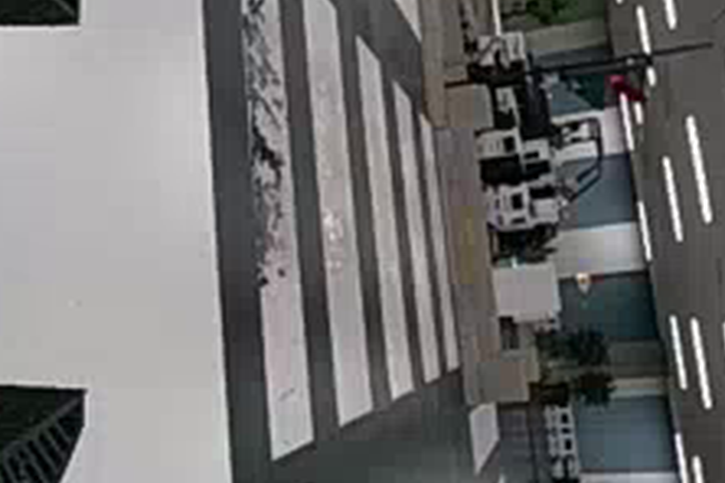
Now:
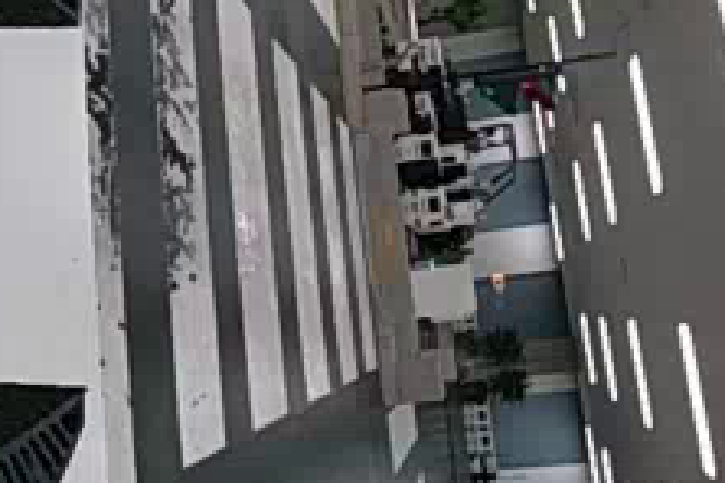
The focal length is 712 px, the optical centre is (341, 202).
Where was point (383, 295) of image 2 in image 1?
[465, 294]
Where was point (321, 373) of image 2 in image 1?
[404, 371]
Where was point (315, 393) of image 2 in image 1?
[398, 390]
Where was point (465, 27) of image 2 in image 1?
[548, 21]
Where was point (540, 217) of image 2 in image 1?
[627, 215]
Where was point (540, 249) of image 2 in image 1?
[627, 248]
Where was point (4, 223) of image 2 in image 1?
[141, 217]
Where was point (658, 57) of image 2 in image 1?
out of view
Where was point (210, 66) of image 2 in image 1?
[297, 65]
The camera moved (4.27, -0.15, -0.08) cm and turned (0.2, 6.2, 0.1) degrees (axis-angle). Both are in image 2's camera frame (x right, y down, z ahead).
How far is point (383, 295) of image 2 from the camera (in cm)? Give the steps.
Match in image 1: (465, 294)
Lens distortion: small
Without the rotation = (465, 294) rotated by (-0.2, -6.2, -0.1) degrees = (387, 295)
Disparity in x = 387 - 383 = 4 px, too small to triangulate
Depth ≈ 717.4 cm
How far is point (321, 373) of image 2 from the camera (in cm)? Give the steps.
Match in image 1: (404, 371)
Lens distortion: small
Without the rotation = (404, 371) rotated by (-0.2, -6.2, -0.1) degrees = (327, 373)
Disparity in x = 327 - 321 = 6 px, too small to triangulate
Depth ≈ 445.5 cm
